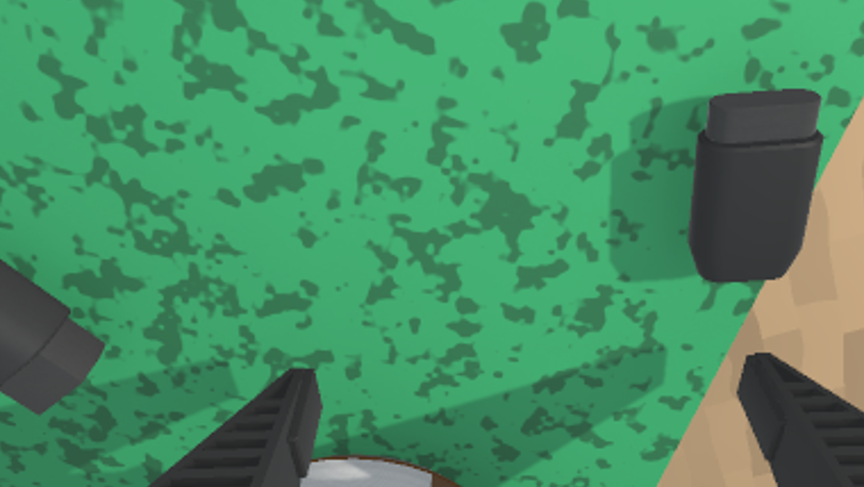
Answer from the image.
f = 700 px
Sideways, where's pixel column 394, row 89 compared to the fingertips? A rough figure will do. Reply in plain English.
Compared with the fingertips, pixel column 394, row 89 sits off to the side by 1 inch to the left.

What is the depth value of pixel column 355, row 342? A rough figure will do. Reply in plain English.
In camera coordinates, pixel column 355, row 342 has a depth of 6 inches.

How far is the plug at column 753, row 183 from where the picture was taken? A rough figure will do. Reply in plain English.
The scene depth at the plug at column 753, row 183 is 5 inches.

